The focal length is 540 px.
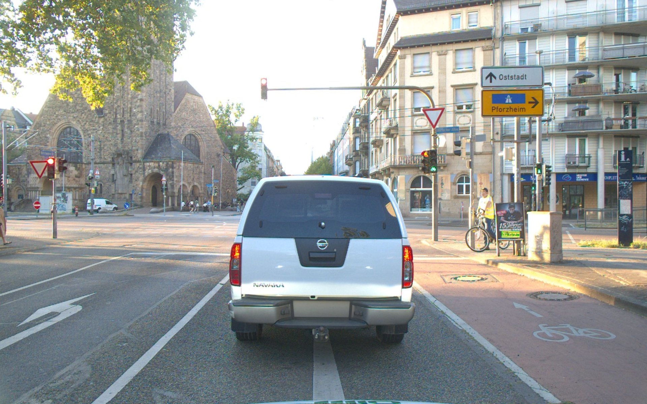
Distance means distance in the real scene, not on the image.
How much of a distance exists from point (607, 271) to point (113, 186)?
77217 millimetres

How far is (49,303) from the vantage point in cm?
803

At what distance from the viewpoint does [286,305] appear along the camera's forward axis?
4.95 m

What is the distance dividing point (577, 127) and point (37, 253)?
139 feet

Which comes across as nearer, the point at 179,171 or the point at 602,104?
the point at 602,104

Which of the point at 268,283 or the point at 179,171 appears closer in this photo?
the point at 268,283

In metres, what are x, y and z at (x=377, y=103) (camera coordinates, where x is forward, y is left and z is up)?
(61.14, -5.48, 10.22)

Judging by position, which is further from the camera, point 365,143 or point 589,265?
point 365,143

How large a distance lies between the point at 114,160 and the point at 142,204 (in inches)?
304

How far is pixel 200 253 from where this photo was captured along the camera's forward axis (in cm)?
1475

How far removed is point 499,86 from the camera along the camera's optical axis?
13248 mm

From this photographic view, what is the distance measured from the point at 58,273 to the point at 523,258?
10040mm

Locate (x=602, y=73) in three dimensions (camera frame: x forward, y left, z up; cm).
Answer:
(4564, -2295, 1002)

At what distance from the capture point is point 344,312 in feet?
16.4

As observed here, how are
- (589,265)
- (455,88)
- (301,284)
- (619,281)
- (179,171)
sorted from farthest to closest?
(179,171) → (455,88) → (589,265) → (619,281) → (301,284)

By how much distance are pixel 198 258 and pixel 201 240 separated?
5.98m

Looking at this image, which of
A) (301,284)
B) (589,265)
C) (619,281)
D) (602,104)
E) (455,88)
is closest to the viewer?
(301,284)

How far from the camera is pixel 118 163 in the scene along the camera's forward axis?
7778 cm

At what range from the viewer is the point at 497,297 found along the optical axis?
839 cm

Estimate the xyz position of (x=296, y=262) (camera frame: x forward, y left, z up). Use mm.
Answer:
(4988, 295, -561)

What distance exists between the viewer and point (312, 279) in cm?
499

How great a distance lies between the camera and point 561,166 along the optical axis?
1833 inches

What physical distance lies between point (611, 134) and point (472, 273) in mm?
41519
